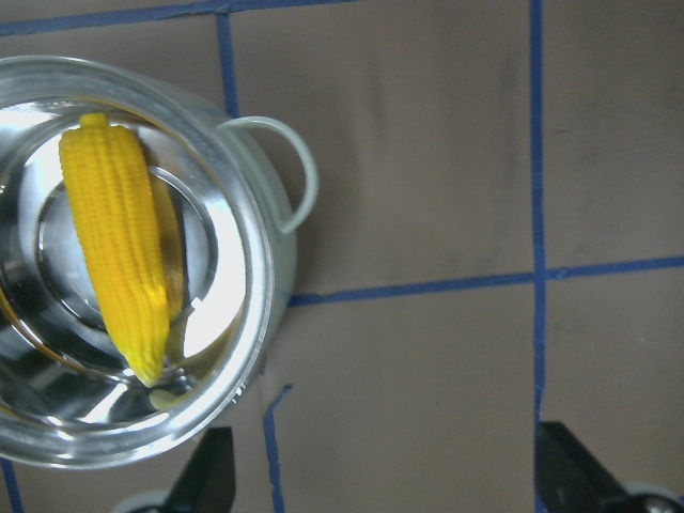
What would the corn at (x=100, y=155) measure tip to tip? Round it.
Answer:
Approximately 18 cm.
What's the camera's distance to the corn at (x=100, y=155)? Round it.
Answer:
Approximately 30 cm.
